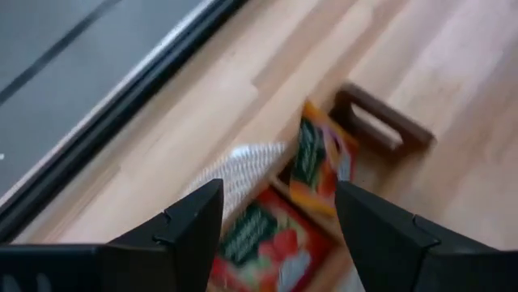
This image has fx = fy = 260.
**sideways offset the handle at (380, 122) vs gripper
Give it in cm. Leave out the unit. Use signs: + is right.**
+6.8

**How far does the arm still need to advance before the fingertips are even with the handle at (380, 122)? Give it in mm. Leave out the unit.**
69

